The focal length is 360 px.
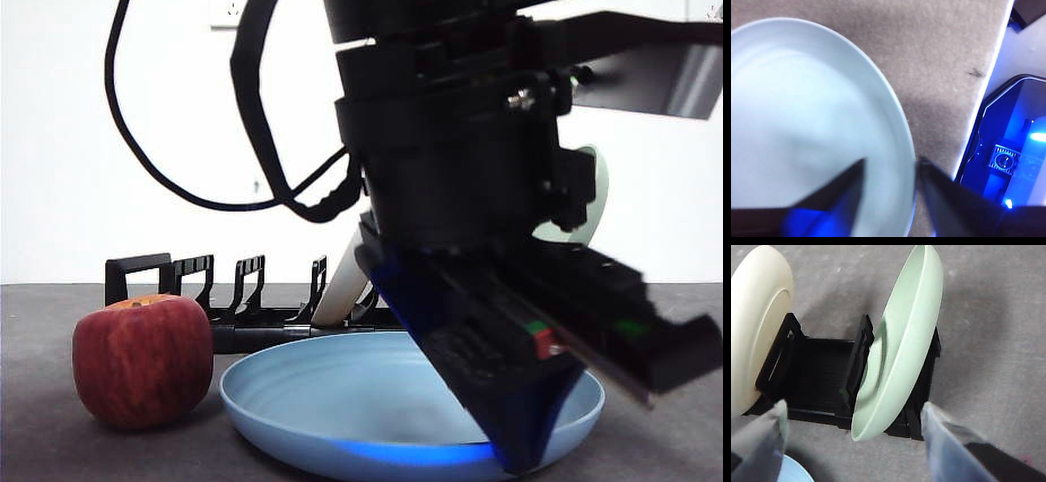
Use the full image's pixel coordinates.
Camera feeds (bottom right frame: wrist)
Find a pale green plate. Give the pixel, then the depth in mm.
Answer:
(902, 340), 256 mm

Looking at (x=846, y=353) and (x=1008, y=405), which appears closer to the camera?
(x=1008, y=405)

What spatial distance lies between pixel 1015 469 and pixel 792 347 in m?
0.409

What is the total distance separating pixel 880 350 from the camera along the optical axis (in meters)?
0.440

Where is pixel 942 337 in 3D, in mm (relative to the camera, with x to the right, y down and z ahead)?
(66, -32, 455)

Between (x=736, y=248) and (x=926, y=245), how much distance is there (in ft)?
1.691

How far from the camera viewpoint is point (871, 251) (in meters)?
0.577

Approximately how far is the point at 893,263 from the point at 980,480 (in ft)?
1.610

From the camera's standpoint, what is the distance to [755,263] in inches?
12.67

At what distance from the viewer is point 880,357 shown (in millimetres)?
437

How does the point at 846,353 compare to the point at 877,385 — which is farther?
the point at 846,353

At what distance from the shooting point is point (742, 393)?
35.2cm

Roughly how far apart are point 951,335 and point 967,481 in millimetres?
366

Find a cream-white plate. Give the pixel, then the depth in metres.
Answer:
(745,340), 0.319 metres

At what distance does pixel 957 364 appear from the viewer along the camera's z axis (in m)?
0.430

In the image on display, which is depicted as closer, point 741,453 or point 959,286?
point 741,453

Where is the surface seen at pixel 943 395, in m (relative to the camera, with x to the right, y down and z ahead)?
(0.061, 0.036, 0.413)

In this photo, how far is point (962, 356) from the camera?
1.425 ft

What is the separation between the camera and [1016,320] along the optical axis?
0.443 metres
